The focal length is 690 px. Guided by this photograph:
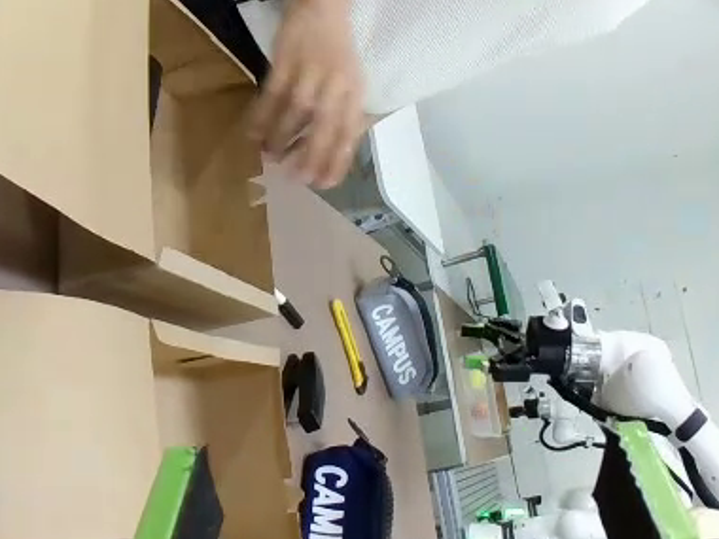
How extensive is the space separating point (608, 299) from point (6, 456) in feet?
12.238

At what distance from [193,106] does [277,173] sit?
0.224 m

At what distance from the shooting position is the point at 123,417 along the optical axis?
0.354 m

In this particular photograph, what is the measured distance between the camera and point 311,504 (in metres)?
0.733

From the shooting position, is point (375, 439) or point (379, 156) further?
point (379, 156)

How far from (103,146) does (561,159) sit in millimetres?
3607

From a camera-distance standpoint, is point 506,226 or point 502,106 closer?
point 502,106

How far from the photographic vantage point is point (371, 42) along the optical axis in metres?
0.859

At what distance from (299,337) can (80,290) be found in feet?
1.315

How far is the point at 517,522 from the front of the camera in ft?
7.963

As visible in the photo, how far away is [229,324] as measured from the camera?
24.18 inches

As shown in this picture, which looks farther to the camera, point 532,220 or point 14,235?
point 532,220

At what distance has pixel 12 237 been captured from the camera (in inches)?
16.18

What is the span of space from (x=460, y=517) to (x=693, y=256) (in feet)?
7.528

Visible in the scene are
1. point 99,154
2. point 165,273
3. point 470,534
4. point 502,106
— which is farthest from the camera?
point 502,106

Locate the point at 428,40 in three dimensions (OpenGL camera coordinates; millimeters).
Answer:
(88, 295, -848)

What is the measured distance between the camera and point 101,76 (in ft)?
1.280

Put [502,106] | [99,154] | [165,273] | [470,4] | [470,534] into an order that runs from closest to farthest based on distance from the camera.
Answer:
1. [99,154]
2. [165,273]
3. [470,4]
4. [470,534]
5. [502,106]

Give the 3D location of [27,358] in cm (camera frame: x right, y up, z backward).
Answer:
(-16.0, -4.3, -30.3)

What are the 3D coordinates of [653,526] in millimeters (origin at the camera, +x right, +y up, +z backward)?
(51, -45, -106)

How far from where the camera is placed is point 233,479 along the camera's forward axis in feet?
1.853

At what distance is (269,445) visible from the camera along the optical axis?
1.834 feet

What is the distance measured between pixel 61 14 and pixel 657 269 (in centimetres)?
375.3
